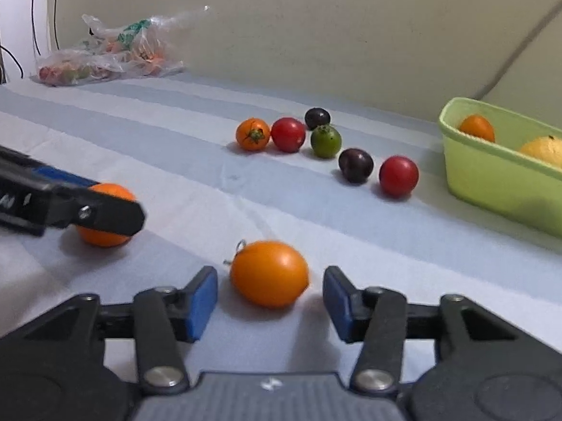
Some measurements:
If a printed copy of the photo were rotated by 180 degrees once, where would the lemon be, left or right? Format: JSON Answer: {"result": "left"}
If the robot collected items in top-down order as shown in the photo, which of the lemon or the orange tomato seen at (270, 273) would be collected earlier? Format: JSON Answer: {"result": "the lemon"}
If the orange tomato seen at (270, 273) tows the lemon behind it, which way is the pair heading in the image, left or right? Format: JSON Answer: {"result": "left"}
After rotating this photo by 360 degrees, is the orange tomato seen at (270, 273) to the left or right of the orange fruit seen at (476, 127)? Format: JSON Answer: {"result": "left"}
Would a stick that only spans the distance from the camera to the orange fruit seen at (476, 127) be long enough to touch the lemon from the camera? Format: JSON Answer: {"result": "yes"}
